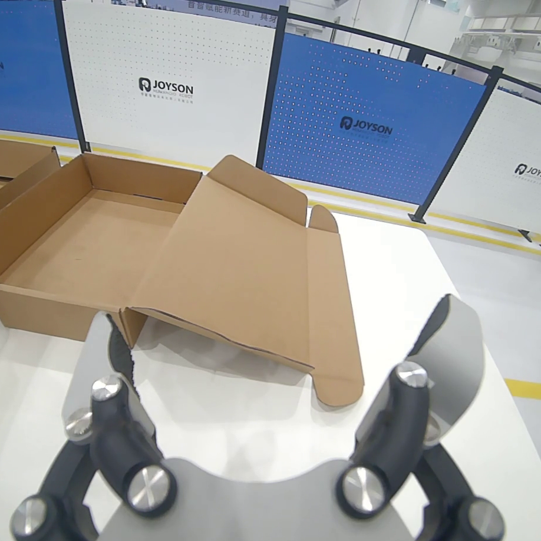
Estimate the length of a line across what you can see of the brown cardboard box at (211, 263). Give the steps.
True size: about 47.9 cm
Edge pixels: (0, 211), (348, 297)
Apparent size = sqrt((348 - 0)^2 + (297 - 211)^2) = 358 px
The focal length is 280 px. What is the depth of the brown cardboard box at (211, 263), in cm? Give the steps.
Depth = focal length * true size / apparent size = 280 * 47.9 / 358 = 37.5 cm
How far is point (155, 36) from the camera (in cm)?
179.8
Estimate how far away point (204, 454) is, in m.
0.249
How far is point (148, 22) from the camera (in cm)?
174.3
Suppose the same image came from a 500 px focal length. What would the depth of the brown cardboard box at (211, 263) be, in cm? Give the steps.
Depth = focal length * true size / apparent size = 500 * 47.9 / 358 = 66.9 cm
